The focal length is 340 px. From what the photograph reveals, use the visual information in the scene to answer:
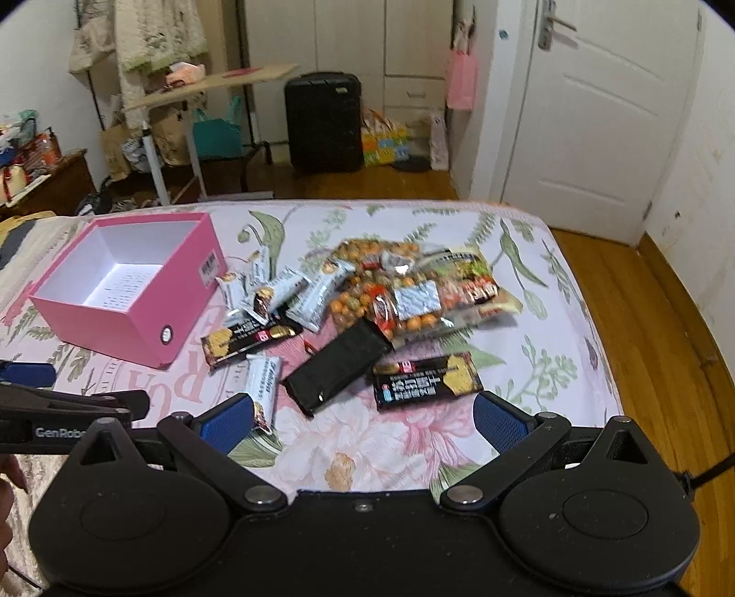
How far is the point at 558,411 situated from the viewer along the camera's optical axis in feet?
1.120

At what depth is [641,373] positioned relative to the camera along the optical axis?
2.964 feet

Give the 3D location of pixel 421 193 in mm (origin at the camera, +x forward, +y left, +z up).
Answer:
(1567, -290, 619)

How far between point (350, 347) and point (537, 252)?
39.3 cm

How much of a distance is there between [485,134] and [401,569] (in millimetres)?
1431

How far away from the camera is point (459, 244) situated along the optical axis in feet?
1.756

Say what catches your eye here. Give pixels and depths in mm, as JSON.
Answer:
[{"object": "folding table", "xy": [212, 85], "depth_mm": 814}, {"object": "cracker pack", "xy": [427, 381], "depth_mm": 358}, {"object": "wooden floor", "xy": [653, 349], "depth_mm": 964}, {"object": "white door", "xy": [597, 115], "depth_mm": 950}, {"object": "black suitcase", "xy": [324, 122], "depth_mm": 1462}, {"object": "black pouch", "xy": [338, 365], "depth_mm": 358}]

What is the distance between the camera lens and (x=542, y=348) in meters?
0.398

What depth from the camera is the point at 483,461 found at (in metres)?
0.318

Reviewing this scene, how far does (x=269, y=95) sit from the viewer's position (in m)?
1.469

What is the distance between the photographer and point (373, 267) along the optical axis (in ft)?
1.469

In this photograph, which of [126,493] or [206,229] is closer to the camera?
[126,493]

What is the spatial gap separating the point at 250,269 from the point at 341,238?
16.5 cm

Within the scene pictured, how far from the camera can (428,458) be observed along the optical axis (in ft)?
1.032

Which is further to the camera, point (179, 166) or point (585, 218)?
point (179, 166)

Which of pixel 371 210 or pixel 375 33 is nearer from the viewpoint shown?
pixel 371 210

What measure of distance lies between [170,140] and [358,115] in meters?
0.963

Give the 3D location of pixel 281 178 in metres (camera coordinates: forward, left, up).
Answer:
(1.658, 0.428, 0.746)
